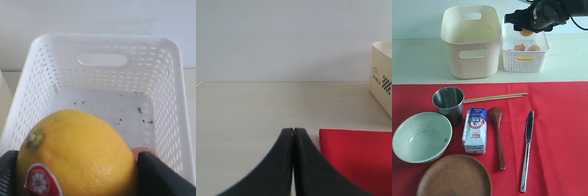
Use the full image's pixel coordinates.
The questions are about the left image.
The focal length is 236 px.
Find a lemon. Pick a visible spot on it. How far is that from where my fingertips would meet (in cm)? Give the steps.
Where the fingertips would meet: at (80, 168), depth: about 12.0 cm
Lemon: at (83, 140), depth: about 9.6 cm
Forward = object depth - fingertip depth = 9.6 - 12.0 = -2.4 cm
Right of the fingertips: about 0.1 cm
Down from the fingertips: about -1.8 cm
Distance = sqrt(forward^2 + right^2 + down^2) = sqrt((-2.4)^2 + 0.1^2 + (-1.8)^2) = 3.0 cm
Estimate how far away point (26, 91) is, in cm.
22.4
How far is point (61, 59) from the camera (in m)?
0.268
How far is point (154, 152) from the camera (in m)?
0.254
